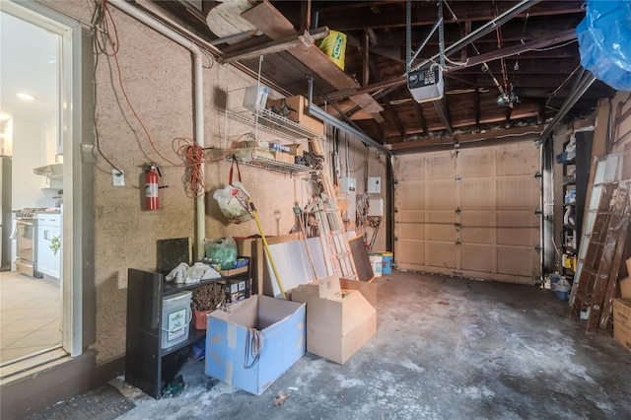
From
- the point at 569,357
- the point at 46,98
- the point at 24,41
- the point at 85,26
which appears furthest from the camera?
the point at 46,98

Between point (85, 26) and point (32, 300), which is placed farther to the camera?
point (32, 300)

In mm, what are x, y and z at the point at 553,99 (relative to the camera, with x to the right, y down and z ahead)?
(3751, -1747, 4191)

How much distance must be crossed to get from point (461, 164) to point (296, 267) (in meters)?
4.28

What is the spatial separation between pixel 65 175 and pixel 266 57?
6.80 feet

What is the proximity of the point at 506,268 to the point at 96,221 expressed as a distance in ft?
19.9

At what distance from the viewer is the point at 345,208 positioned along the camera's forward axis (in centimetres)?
468

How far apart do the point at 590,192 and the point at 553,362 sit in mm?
2576

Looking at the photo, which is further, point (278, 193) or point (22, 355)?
point (278, 193)

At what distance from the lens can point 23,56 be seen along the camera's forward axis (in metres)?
3.01

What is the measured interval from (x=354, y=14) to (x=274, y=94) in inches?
51.1

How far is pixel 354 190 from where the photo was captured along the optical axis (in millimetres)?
5539

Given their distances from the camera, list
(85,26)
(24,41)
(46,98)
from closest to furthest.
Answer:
(85,26) < (24,41) < (46,98)

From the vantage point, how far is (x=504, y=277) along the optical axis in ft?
16.4

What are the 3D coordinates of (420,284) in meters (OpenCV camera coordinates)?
(1.86, 1.32, 4.71)

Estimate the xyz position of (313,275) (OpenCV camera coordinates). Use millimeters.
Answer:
(-30, 805, 3268)

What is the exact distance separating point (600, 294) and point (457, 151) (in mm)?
3327

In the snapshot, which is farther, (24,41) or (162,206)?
(24,41)

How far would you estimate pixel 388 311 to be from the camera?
11.1ft

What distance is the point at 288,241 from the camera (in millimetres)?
3115

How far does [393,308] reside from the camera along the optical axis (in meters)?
3.50

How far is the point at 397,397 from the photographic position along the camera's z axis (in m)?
1.80

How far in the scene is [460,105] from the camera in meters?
5.01
